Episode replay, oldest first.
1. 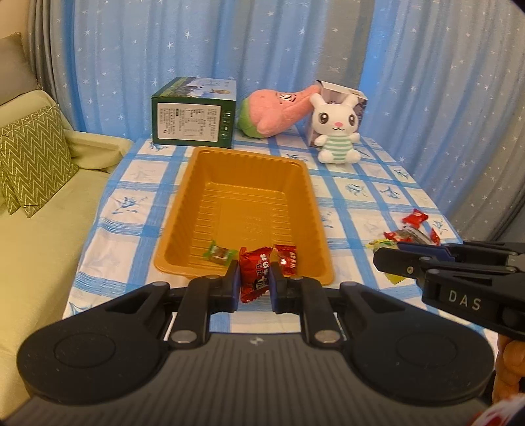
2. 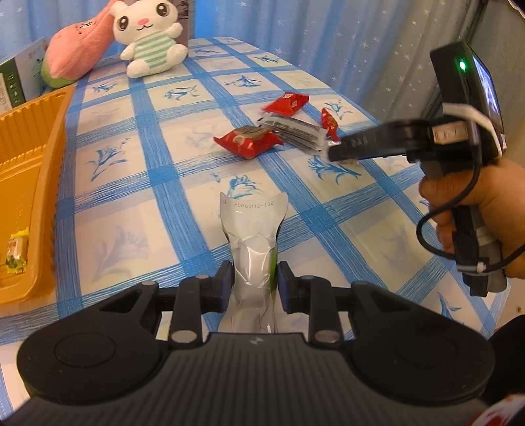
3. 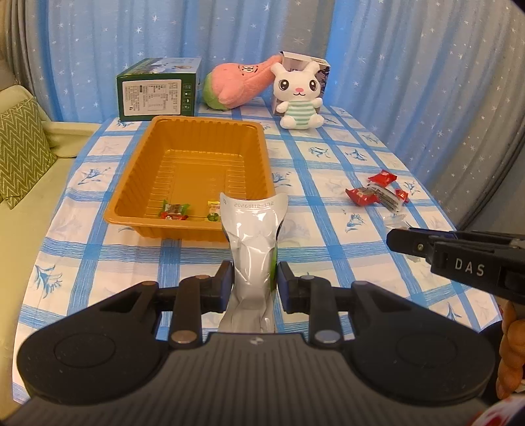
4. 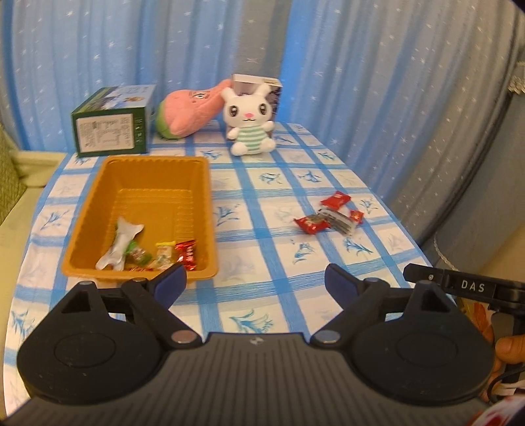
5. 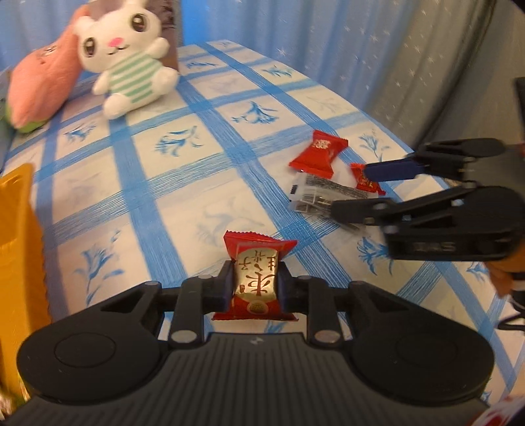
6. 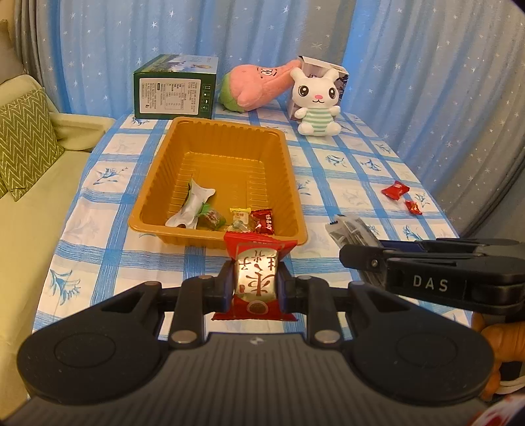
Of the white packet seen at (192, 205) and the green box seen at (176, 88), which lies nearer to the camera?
the white packet
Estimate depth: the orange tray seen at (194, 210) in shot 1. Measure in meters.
0.389 m
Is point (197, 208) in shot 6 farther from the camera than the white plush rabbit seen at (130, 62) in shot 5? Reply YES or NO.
YES
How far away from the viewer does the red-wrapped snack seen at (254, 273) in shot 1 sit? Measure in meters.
0.143 m
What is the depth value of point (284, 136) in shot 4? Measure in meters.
0.788 m
